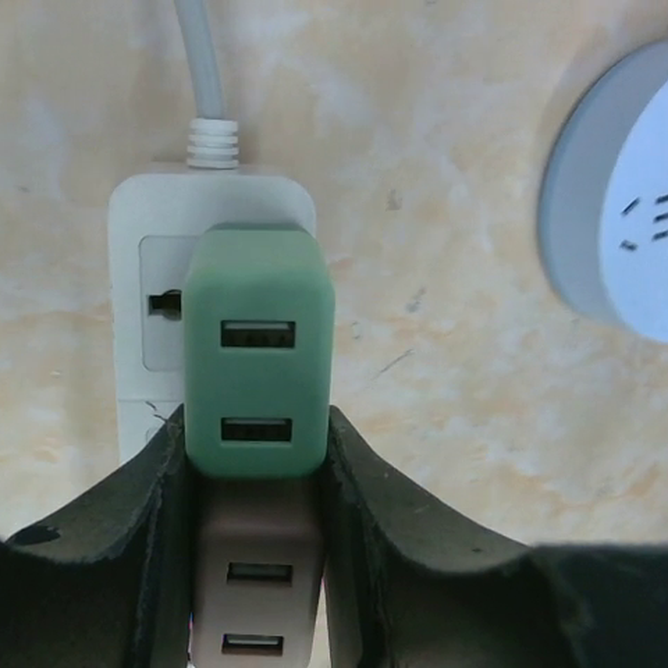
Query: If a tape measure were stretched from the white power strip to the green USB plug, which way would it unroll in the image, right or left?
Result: right
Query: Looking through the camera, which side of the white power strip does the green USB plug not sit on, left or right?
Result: left
